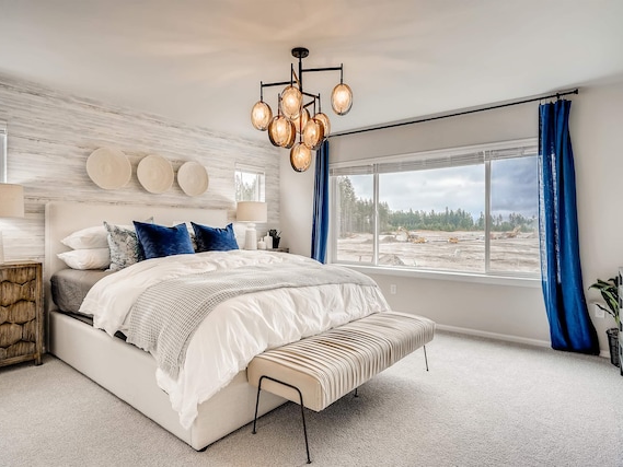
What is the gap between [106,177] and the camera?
3.96 metres

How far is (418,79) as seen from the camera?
3.39m

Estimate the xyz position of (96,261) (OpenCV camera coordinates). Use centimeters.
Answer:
(-193, 26, 344)

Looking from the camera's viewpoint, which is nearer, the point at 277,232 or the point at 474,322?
the point at 474,322

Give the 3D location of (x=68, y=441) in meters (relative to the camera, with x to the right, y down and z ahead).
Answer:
(-1.34, 1.15, 2.11)

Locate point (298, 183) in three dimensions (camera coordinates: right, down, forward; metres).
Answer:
(-0.20, -0.76, 5.79)

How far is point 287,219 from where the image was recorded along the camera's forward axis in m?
5.93

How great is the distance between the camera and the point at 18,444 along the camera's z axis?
6.82 feet

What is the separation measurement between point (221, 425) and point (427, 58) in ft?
9.55

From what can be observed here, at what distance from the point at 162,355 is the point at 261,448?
734 millimetres

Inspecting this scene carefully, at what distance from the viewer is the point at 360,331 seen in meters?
2.58

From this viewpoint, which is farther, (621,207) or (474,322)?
(474,322)

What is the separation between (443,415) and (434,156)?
3068mm

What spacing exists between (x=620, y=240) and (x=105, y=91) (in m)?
4.96

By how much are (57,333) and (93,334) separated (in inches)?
32.3

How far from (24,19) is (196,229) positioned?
2.18 meters

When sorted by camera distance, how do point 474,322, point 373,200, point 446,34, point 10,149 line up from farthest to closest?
point 373,200 → point 474,322 → point 10,149 → point 446,34

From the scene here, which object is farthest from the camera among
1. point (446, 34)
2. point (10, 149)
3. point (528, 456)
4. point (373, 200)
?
point (373, 200)

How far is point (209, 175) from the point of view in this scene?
5.05 metres

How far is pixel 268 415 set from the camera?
2.40 meters

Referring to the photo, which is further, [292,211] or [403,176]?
[292,211]

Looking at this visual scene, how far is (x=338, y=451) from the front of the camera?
2036 mm

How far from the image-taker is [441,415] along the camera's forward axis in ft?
7.97
